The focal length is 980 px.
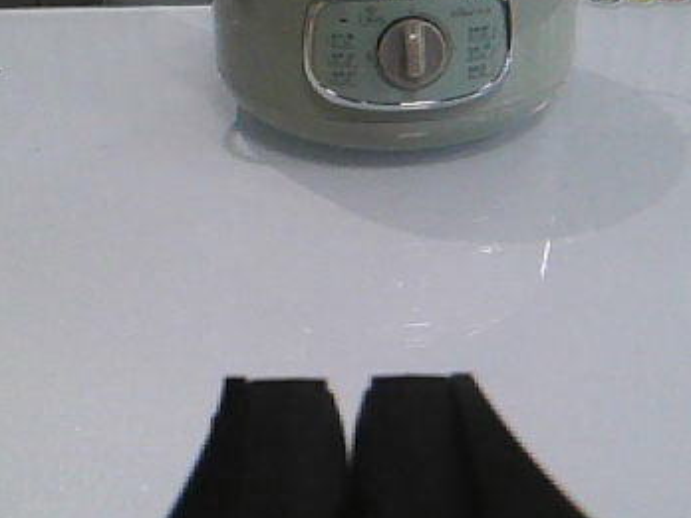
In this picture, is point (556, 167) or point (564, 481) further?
point (556, 167)

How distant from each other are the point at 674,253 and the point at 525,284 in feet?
0.289

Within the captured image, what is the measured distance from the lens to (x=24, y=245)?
1.814 feet

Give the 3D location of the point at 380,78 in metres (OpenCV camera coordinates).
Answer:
(0.020, -0.103, 0.552)

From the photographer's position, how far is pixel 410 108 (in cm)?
56.3

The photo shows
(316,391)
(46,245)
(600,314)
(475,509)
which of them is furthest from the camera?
(46,245)

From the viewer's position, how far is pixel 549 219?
0.558 m

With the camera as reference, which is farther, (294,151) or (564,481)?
(294,151)

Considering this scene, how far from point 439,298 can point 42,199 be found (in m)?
0.256

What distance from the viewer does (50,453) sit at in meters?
0.425

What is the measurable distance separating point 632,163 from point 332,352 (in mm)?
255

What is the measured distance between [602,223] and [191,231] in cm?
23.3

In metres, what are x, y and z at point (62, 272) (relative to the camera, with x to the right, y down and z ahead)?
(-0.153, 0.007, 0.531)

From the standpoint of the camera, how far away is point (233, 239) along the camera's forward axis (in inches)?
21.72

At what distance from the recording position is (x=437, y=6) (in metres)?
0.536

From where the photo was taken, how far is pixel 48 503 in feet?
1.322

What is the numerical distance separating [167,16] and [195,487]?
2.554ft

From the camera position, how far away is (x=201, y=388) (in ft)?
1.486

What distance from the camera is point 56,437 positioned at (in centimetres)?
43.2

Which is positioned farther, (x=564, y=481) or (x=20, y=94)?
(x=20, y=94)

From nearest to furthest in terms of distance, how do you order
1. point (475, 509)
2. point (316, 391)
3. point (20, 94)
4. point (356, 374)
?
point (475, 509), point (316, 391), point (356, 374), point (20, 94)

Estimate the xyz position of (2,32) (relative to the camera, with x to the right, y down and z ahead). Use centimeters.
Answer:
(-28.8, -19.0, 81.2)

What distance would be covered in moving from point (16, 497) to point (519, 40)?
1.200 ft
